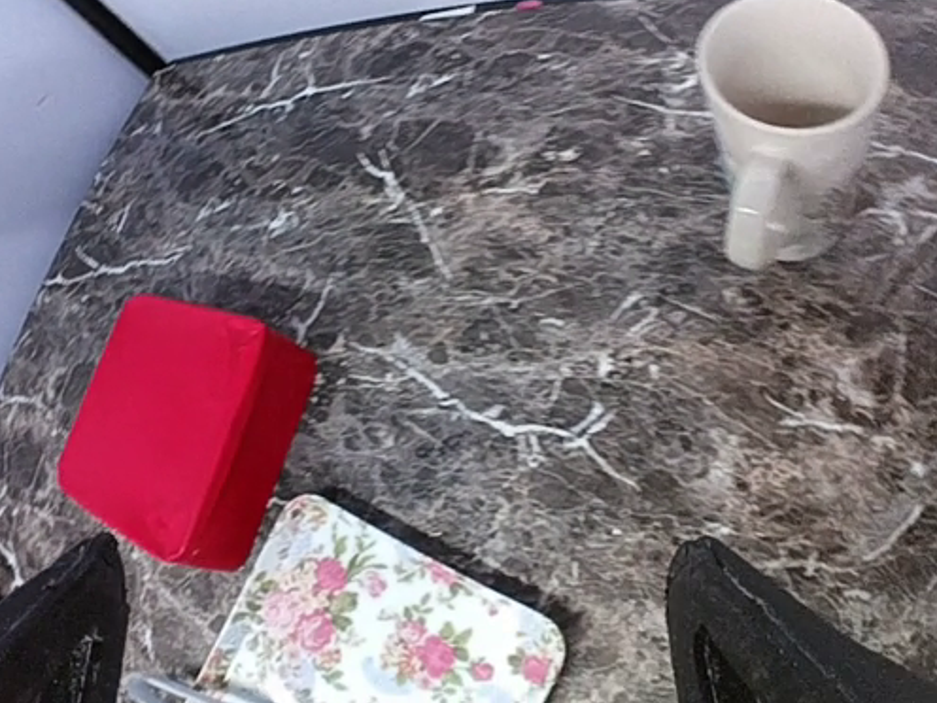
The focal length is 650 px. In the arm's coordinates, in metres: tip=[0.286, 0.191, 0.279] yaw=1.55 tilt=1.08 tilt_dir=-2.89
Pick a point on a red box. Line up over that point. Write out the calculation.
Red box: at (191, 411)
Where the gripper would land: (633, 599)
Error right in the picture ≈ -0.273 m
Error up in the picture ≈ 0.137 m
Picture right, in the arm's axes = (cos(yaw), sin(yaw)) = (cos(1.55), sin(1.55)) = (0.021, 1.000)
Picture up, in the arm's axes = (-sin(yaw), cos(yaw)) = (-1.000, 0.021)
Move = error right * picture right + error up * picture up = -0.273 * (0.021, 1.000) + 0.137 * (-1.000, 0.021) = (-0.143, -0.270) m
Goal = tip + move = (0.286, 0.191) + (-0.143, -0.270) = (0.143, -0.079) m
Length of the move = sqrt((-0.143)^2 + (-0.270)^2) = 0.306 m
Already lined up (within 0.02 m)? 0.306 >= 0.02, so no
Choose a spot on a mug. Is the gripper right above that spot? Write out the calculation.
Mug: at (792, 65)
Where the gripper would land: (633, 599)
Error right in the picture ≈ 0.148 m
Error up in the picture ≈ 0.229 m
Picture right, in the arm's axes = (cos(yaw), sin(yaw)) = (cos(1.55), sin(1.55)) = (0.021, 1.000)
Picture up, in the arm's axes = (-sin(yaw), cos(yaw)) = (-1.000, 0.021)
Move = error right * picture right + error up * picture up = 0.148 * (0.021, 1.000) + 0.229 * (-1.000, 0.021) = (-0.226, 0.153) m
Goal = tip + move = (0.286, 0.191) + (-0.226, 0.153) = (0.060, 0.344) m
Length of the move = sqrt((-0.226)^2 + 0.153^2) = 0.273 m
Lined up (within 0.02 m)? 0.273 >= 0.02, so no
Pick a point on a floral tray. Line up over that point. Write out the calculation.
Floral tray: at (346, 618)
Where the gripper would land: (633, 599)
Error right in the picture ≈ -0.178 m
Error up in the picture ≈ -0.001 m
Picture right, in the arm's axes = (cos(yaw), sin(yaw)) = (cos(1.55), sin(1.55)) = (0.021, 1.000)
Picture up, in the arm's axes = (-sin(yaw), cos(yaw)) = (-1.000, 0.021)
Move = error right * picture right + error up * picture up = -0.178 * (0.021, 1.000) + (-0.001) * (-1.000, 0.021) = (-0.003, -0.178) m
Goal = tip + move = (0.286, 0.191) + (-0.003, -0.178) = (0.283, 0.013) m
Length of the move = sqrt((-0.003)^2 + (-0.178)^2) = 0.178 m
Already lined up (within 0.02 m)? 0.178 >= 0.02, so no
